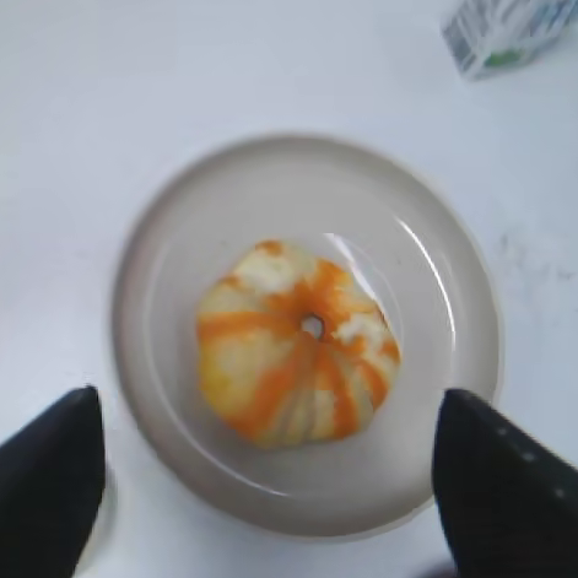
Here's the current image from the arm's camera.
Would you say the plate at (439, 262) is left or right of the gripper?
right
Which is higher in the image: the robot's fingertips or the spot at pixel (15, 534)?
the robot's fingertips
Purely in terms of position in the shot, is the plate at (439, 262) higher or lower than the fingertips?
higher
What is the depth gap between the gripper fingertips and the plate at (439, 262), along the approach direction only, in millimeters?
253
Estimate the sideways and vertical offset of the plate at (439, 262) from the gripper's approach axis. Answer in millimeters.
right: 109, then down: 51
